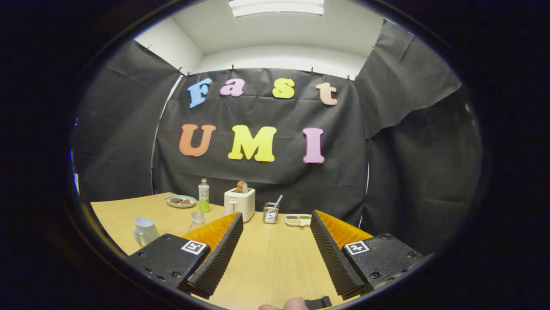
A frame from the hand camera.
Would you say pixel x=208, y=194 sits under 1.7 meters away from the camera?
yep
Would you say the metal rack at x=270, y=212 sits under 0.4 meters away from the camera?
nope
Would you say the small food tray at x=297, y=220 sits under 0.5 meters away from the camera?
nope
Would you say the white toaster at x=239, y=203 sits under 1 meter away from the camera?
yep
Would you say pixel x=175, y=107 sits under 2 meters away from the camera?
yep
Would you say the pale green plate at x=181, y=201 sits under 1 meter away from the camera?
yep
